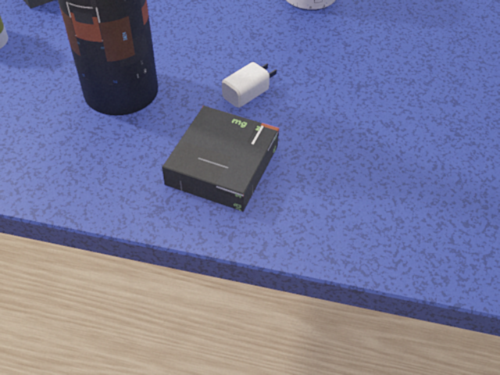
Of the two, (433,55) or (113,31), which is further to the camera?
(433,55)

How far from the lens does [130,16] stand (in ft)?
1.666

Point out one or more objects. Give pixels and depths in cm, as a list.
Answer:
- charger (246, 83): 57.9 cm

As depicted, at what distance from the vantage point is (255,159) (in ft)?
1.686

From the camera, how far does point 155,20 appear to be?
0.683 metres

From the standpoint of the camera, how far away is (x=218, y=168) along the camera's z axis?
1.663ft

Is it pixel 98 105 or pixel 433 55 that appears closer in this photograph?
pixel 98 105

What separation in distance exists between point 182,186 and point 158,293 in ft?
2.748

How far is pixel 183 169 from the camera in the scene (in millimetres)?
506

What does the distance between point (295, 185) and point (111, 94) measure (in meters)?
0.195

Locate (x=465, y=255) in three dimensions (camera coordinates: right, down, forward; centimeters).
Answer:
(17.7, 5.6, 48.6)

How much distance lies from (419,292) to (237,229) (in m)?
0.156

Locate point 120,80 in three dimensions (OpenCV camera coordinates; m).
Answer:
(-0.120, -0.100, 0.549)

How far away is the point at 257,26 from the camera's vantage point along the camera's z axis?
2.226 feet

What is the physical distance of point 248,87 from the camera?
0.579m

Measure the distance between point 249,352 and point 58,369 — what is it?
1.275ft

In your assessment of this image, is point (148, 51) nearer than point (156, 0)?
Yes

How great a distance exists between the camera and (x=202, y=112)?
0.550 meters
